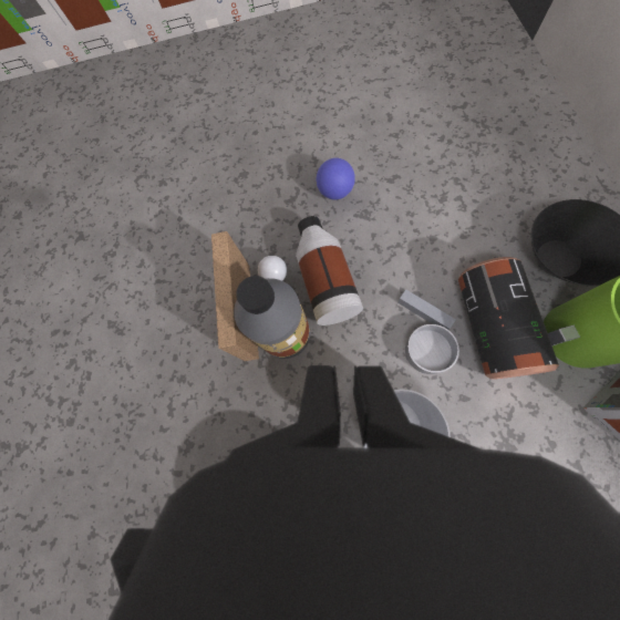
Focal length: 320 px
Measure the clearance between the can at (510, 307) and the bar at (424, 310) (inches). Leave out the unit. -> 0.5
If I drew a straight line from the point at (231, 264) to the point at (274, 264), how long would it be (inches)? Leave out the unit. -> 2.4
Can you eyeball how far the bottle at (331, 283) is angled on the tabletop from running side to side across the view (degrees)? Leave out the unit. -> 74
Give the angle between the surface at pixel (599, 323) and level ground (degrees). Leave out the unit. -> 90
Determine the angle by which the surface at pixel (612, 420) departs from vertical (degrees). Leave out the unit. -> 0
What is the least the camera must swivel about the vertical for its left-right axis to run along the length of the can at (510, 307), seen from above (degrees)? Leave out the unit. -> 83
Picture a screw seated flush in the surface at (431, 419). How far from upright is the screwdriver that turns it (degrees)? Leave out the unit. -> 87
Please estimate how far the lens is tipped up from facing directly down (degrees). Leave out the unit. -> 18
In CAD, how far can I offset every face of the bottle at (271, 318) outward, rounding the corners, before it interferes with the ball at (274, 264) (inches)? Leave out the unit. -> 1.2
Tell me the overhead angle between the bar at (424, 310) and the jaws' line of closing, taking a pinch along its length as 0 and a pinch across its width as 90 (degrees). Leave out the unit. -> 36
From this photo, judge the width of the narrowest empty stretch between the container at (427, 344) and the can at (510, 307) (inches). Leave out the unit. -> 0.7
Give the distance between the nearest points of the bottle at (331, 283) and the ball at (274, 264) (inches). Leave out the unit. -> 0.7
